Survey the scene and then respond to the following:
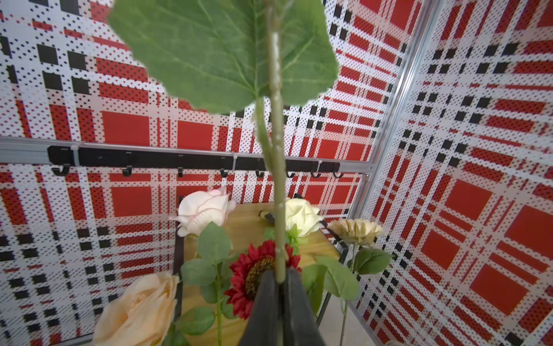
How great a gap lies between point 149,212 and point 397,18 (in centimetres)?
76.7

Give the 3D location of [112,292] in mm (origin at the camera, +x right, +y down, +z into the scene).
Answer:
(-423, 288, 490)

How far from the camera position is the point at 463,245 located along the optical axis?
1.542ft

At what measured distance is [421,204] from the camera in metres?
0.552

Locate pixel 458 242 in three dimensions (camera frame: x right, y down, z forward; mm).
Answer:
(441, 166, 478)

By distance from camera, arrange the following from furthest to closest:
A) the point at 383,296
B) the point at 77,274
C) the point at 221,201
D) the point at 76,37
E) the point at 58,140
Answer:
1. the point at 383,296
2. the point at 77,274
3. the point at 58,140
4. the point at 76,37
5. the point at 221,201

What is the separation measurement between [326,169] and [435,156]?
0.948 feet

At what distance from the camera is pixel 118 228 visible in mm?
429

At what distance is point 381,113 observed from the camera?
61.6cm

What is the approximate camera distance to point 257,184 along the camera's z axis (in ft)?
1.742

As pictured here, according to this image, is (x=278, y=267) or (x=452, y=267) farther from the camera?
(x=452, y=267)

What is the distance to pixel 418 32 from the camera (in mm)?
545

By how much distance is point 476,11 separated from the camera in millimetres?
460

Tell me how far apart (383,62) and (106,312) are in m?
0.715

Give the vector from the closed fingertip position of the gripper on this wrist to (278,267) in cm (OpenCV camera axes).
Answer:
(-0.1, -1.2, -1.3)

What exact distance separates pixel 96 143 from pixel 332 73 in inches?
16.68

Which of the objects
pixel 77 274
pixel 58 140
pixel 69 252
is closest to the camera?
pixel 58 140

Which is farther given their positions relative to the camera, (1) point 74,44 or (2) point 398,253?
(2) point 398,253

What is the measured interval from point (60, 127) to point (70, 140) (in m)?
0.022

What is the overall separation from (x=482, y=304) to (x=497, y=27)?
1.904 ft

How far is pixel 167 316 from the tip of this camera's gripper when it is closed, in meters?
0.167

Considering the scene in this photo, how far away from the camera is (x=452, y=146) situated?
493mm

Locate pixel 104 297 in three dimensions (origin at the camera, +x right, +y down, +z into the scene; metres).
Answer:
(-0.440, 0.298, 0.486)

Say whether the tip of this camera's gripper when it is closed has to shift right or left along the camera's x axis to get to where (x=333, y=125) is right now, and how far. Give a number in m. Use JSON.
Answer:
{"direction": "right", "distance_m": 0.155}

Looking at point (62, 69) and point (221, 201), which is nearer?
point (221, 201)

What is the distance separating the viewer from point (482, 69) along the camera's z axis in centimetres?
44.8

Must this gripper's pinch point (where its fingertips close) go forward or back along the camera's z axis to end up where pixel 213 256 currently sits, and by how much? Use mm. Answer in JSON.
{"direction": "forward", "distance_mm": 161}
